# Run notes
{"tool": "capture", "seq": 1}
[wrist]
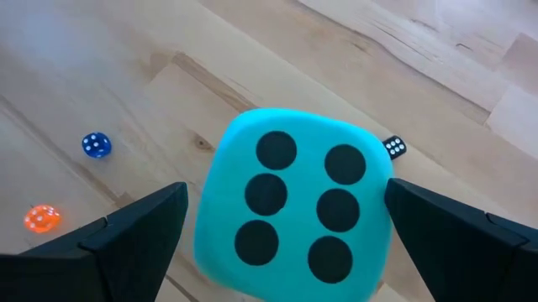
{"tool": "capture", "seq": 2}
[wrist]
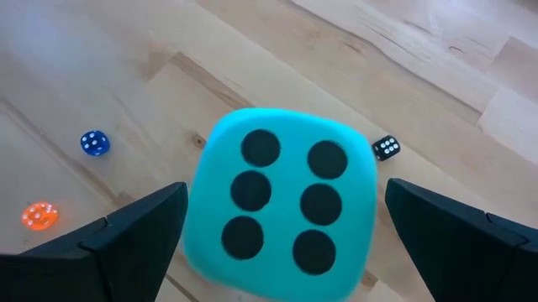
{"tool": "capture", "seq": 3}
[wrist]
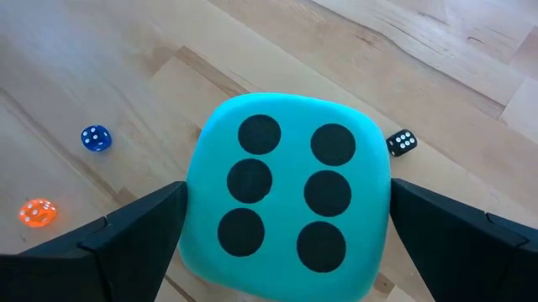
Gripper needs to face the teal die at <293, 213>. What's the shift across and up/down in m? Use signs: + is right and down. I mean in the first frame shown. [+0.000, +0.005]
